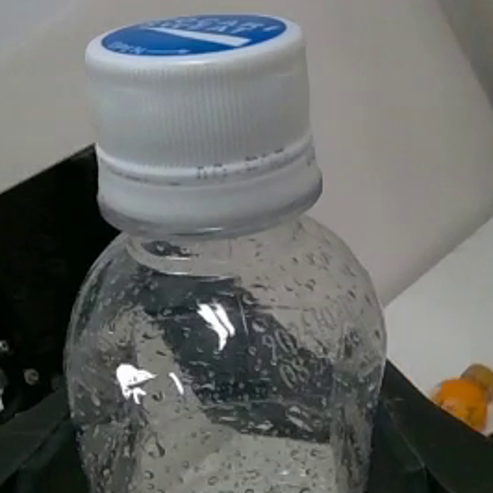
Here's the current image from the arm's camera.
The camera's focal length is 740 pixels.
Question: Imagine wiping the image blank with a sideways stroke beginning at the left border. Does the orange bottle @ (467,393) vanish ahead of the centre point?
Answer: no

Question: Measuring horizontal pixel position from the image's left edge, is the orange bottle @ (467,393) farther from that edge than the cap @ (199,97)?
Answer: yes

